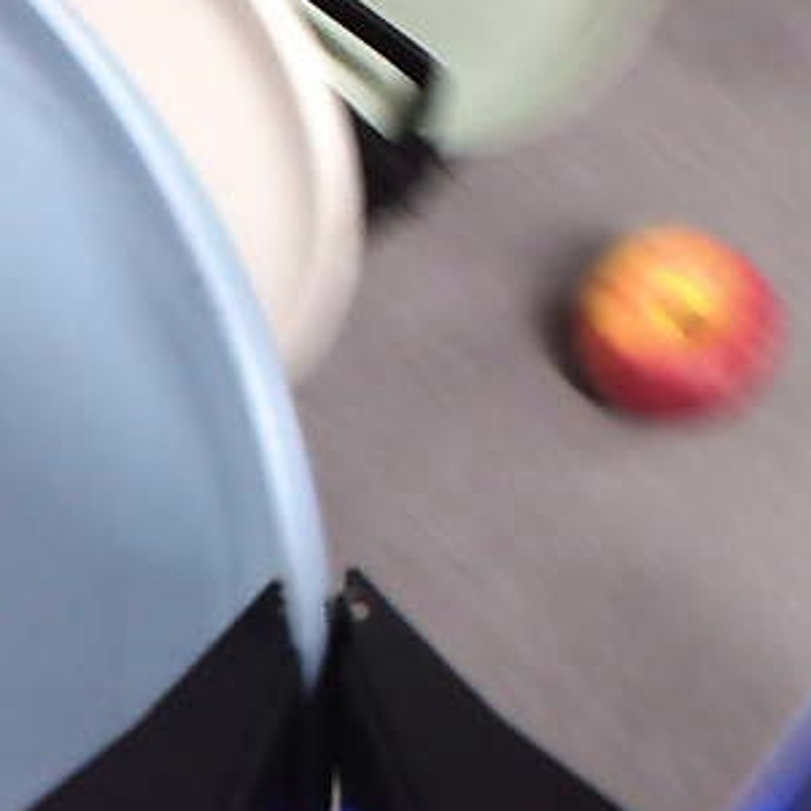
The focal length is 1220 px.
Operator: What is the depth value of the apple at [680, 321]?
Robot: Approx. 0.473 m.
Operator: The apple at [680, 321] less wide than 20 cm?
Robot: Yes.
